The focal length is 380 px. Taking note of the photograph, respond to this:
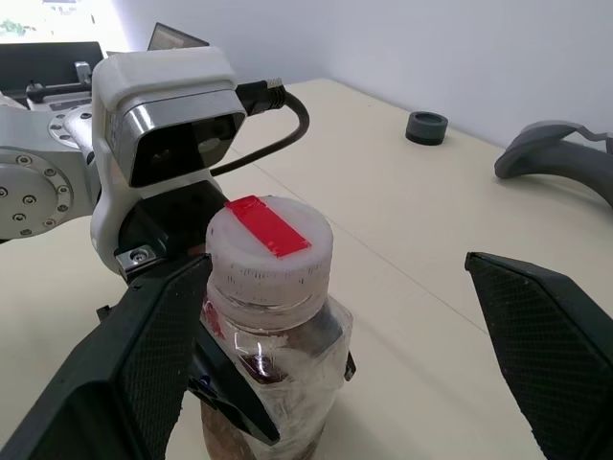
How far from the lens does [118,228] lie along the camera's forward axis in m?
0.173

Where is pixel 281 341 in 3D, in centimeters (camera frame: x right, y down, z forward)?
(-0.7, 3.7, 12.6)

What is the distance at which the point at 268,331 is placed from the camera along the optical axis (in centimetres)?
12.3

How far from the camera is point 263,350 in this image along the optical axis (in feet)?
0.407

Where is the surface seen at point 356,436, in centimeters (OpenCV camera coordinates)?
(3.4, 12.8, 23.4)

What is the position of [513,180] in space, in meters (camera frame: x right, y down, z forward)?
(0.299, -0.071, 0.532)

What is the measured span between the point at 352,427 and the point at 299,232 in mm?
172

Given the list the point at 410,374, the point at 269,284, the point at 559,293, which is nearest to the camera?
the point at 559,293

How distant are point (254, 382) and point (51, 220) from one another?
151 millimetres

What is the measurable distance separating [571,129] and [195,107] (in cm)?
50.3

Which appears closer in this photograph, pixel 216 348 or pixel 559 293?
pixel 559 293

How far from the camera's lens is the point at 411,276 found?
0.356 metres

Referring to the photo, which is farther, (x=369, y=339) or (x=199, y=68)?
(x=369, y=339)

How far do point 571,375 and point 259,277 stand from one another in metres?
0.076

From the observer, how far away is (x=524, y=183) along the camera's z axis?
527 mm

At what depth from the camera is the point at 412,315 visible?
318 mm

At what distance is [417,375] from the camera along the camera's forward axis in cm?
27.0

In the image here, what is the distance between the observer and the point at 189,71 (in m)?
0.124

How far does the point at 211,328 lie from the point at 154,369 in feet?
0.213

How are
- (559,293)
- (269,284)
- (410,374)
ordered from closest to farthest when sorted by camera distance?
(559,293) < (269,284) < (410,374)

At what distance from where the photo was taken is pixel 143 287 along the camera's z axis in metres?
0.076

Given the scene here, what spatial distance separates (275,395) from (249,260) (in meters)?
0.051
